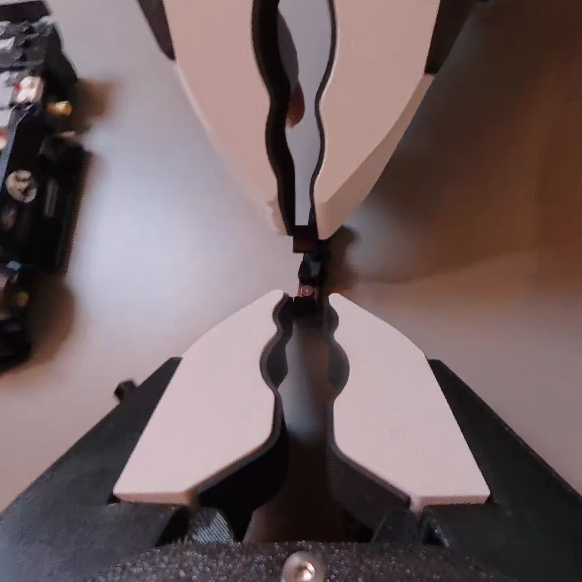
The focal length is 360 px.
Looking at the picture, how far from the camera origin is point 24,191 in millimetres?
169

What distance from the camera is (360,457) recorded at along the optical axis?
0.217 feet

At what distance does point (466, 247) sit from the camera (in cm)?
14.5

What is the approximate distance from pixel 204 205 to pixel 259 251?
0.120 feet

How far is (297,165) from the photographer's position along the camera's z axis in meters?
0.171

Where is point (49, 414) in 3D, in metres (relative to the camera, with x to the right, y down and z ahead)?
(-0.102, 0.053, 0.155)

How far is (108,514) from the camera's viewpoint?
0.058 meters

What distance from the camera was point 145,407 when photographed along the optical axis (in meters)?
0.079

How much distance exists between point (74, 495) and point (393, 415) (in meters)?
0.061

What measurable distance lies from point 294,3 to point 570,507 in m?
0.238

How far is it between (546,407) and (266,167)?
0.408 feet

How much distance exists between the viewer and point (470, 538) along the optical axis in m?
0.052

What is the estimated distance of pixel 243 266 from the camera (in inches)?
6.34

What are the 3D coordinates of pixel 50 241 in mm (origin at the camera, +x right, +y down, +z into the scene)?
(-110, -21, 177)

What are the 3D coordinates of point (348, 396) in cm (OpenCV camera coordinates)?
(1.3, 2.4, 8.1)

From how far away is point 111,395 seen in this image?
0.502 ft

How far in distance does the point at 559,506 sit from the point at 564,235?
11.8 cm

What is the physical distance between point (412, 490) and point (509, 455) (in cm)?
2.2
